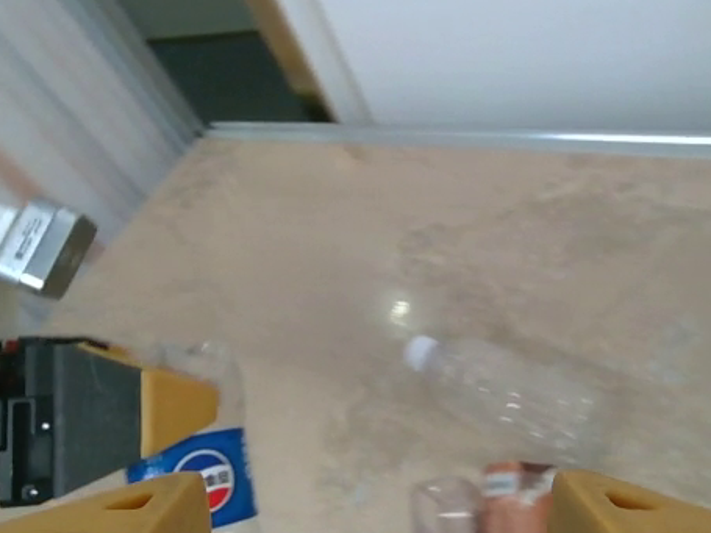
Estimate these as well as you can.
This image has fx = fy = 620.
Input: how far left or right do the fingers have to go to be in line with the white cap at (x=421, y=352)
In inches, please.
Output: right 1.3 inches
Input: How far must you still advance to be level with the white cap at (x=421, y=352), in inches?
Output: about 13.7 inches
